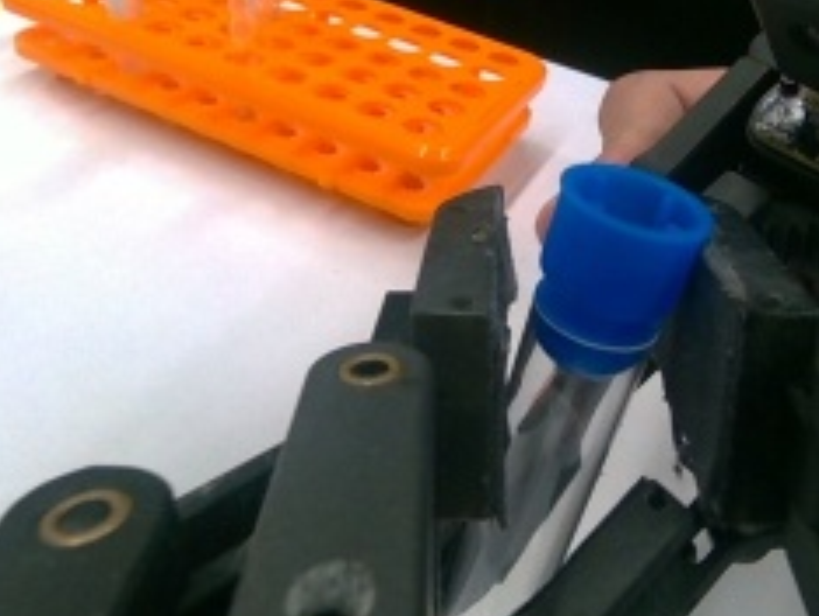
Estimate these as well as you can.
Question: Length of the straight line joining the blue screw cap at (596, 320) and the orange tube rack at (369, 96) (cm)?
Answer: 26.1 centimetres

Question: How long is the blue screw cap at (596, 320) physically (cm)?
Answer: 2.5 centimetres

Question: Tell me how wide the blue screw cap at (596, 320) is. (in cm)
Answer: 1.6 centimetres

